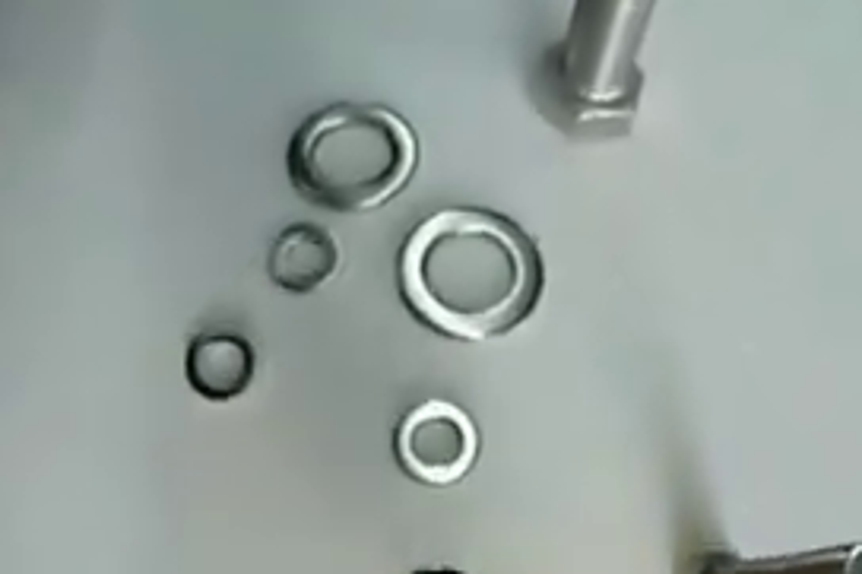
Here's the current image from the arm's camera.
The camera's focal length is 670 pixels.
Does the small washer seen at (x=432, y=410) have a width larger than 5 cm? (yes/no)
Answer:
No.
